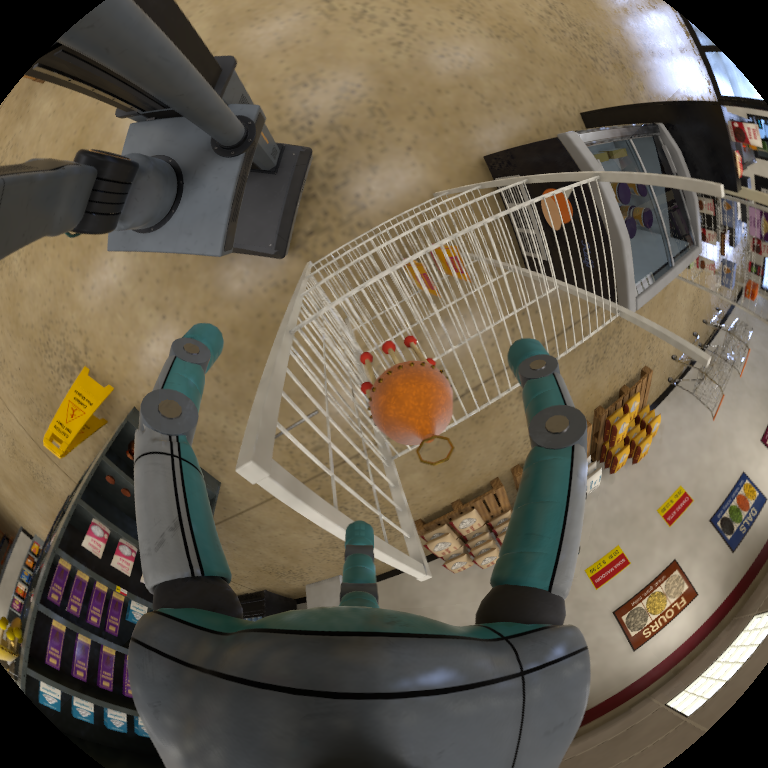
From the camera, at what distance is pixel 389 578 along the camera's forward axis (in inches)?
129.51

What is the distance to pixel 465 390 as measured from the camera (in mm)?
1953

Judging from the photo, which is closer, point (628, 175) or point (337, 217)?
point (628, 175)

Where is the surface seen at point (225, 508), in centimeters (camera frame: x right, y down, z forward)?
(-142.0, 111.5, 212.4)

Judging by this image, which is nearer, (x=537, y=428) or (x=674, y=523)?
(x=537, y=428)

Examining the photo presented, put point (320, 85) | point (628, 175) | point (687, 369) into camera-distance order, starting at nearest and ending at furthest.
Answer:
point (628, 175)
point (320, 85)
point (687, 369)

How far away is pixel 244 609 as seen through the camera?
2975mm

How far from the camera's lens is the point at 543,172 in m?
0.849

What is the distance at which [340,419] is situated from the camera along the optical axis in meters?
1.861

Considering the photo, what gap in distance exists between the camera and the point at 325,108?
2.978ft

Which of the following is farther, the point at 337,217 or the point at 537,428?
the point at 337,217

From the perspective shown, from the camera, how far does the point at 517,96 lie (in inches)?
37.02

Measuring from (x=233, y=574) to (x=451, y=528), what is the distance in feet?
9.521

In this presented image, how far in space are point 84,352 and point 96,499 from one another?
1.001 meters

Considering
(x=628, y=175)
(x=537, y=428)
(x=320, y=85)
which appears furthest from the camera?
(x=320, y=85)

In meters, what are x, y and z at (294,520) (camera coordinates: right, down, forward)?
(-0.829, 1.265, 2.357)

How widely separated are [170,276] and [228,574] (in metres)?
1.695

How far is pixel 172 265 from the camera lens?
1136 mm

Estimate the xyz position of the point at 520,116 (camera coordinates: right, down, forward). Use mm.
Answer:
(808, -1583, 1020)

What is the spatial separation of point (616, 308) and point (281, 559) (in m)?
3.601

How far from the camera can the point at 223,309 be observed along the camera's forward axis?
4.387 ft

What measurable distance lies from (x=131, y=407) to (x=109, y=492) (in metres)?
0.625

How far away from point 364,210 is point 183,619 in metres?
1.513
